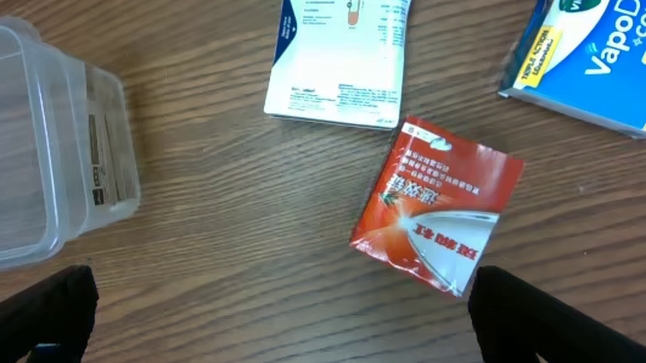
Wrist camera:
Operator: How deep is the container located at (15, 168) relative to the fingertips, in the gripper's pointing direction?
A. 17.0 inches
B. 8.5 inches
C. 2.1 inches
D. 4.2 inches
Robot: B
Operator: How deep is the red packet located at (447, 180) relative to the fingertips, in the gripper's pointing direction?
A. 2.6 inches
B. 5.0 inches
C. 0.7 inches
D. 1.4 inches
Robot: B
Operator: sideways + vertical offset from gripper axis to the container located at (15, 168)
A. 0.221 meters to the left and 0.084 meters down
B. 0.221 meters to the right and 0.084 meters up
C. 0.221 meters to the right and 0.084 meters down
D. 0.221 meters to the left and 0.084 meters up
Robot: A
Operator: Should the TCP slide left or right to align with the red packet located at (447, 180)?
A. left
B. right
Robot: B
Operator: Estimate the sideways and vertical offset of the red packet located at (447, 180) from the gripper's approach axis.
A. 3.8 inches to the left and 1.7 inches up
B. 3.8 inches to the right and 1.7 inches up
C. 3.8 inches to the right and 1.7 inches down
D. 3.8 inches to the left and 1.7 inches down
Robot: C
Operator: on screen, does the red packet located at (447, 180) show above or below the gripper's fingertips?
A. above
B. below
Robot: A
